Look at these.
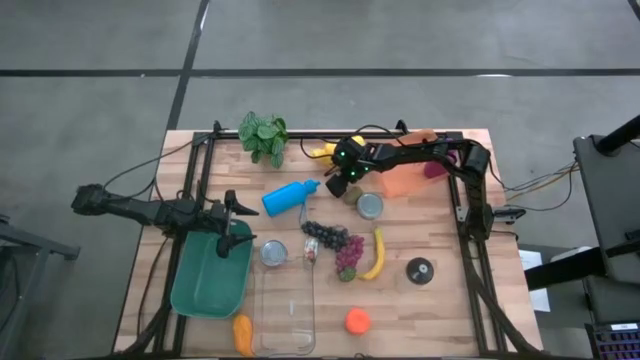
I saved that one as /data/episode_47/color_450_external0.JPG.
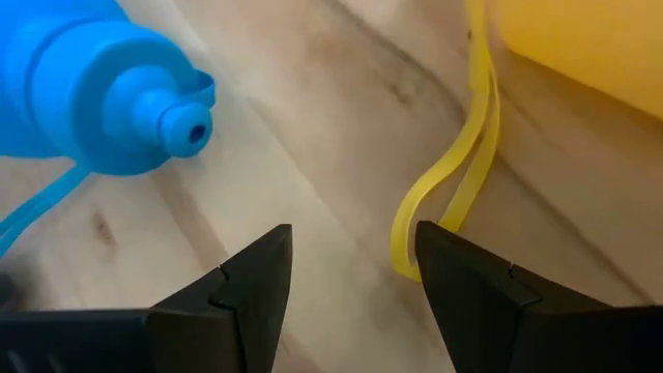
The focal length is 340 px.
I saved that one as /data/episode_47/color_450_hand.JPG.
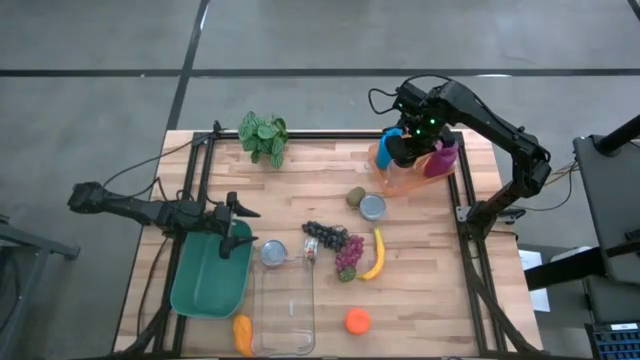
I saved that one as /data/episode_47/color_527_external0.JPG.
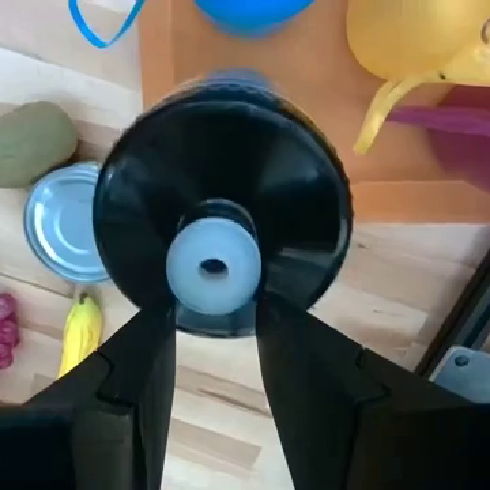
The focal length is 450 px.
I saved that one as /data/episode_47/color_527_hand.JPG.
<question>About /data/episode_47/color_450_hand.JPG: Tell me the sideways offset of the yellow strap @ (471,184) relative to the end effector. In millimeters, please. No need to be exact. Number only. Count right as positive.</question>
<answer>36</answer>
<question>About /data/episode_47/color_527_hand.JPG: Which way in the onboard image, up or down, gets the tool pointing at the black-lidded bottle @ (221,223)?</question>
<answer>up</answer>
